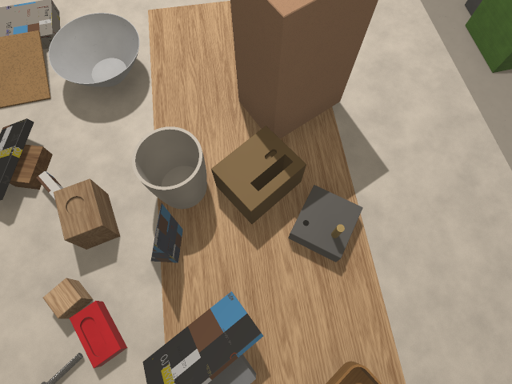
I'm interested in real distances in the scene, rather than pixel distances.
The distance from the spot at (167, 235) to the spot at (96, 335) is 15.3 centimetres.
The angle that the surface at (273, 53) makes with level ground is 90 deg.
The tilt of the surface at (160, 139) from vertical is 2 deg.
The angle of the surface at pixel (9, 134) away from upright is 59 deg.
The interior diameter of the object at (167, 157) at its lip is 7.7 centimetres.
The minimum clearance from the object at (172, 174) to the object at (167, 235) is 2.2 centimetres.
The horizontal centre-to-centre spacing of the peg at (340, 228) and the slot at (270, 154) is 13.1 centimetres.
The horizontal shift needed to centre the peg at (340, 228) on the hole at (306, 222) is 4.0 centimetres.
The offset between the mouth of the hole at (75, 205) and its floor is 0.4 centimetres.
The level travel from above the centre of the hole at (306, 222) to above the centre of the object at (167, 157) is 18.4 centimetres.
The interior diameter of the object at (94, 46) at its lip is 13.4 centimetres.
